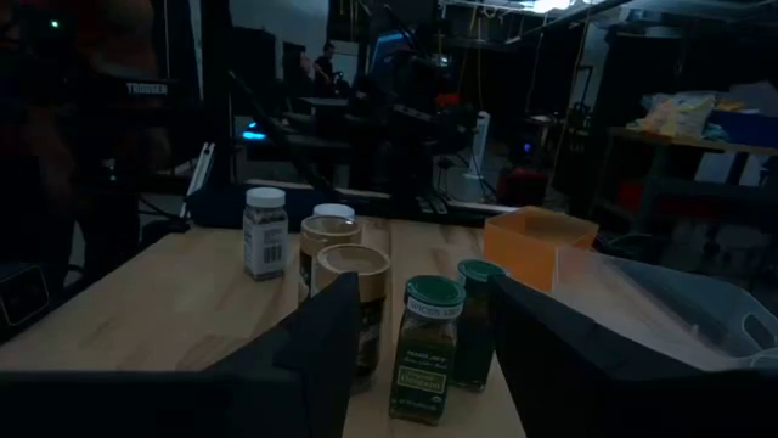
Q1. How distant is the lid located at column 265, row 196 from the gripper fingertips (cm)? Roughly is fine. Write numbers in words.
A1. thirty-eight centimetres

